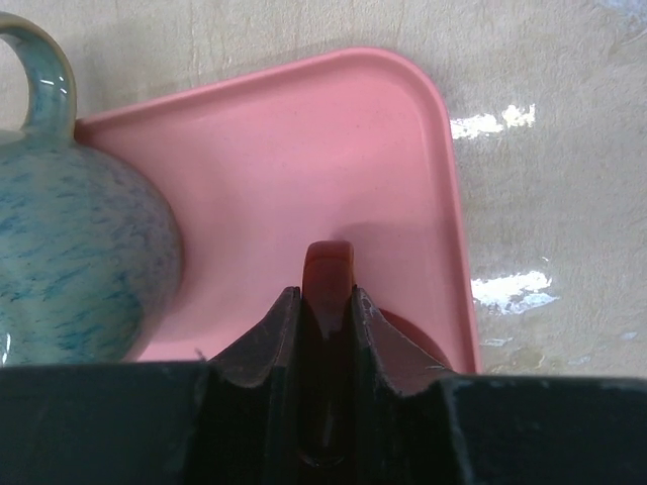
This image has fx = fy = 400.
- Let me know the depth of the surface at (378, 99). In centimetres, please.
- 15.6 cm
- In three-dimensional space, how far apart are the surface at (47, 95) and the surface at (434, 178) (centimetres)?
- 15.1 cm
- depth from camera for the surface at (47, 95)
In centimetres, please.
- 14.6 cm
- Determine whether the surface at (535, 301) is located at a distance greater than 10 cm from the camera. Yes or no?
- yes
- Do you think the surface at (180, 333) or the surface at (434, 178) is closer to the camera?
- the surface at (434, 178)
- Which is closest to the camera between the surface at (332, 68) and the surface at (15, 102)?
- the surface at (332, 68)
